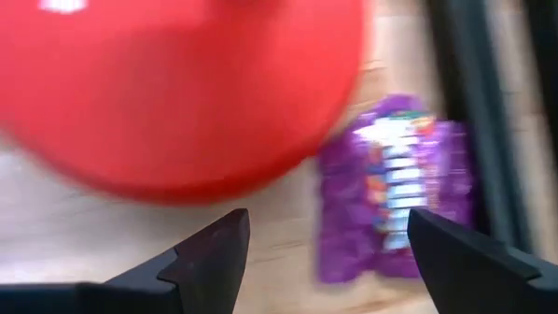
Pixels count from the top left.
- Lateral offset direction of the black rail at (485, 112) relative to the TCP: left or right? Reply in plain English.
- Relative to my fingers, the black rail at (485, 112) is on my right.
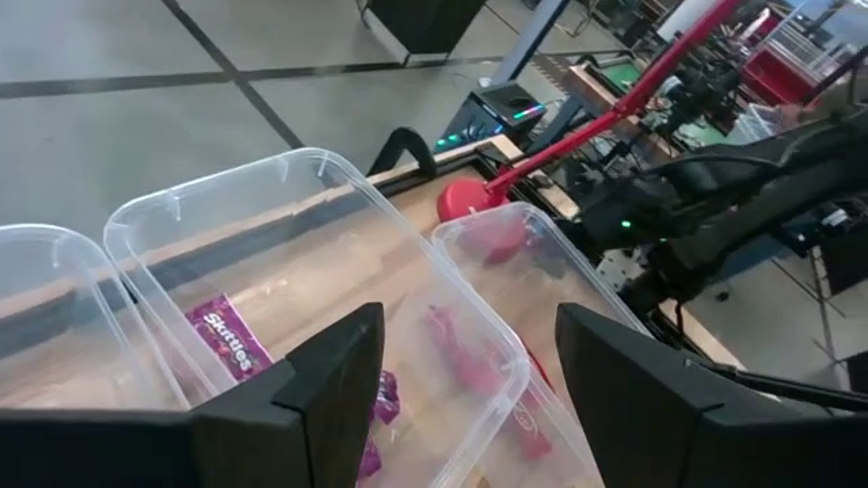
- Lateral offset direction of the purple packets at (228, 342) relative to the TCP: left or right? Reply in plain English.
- Relative to my fingers, the purple packets at (228, 342) is on my left.
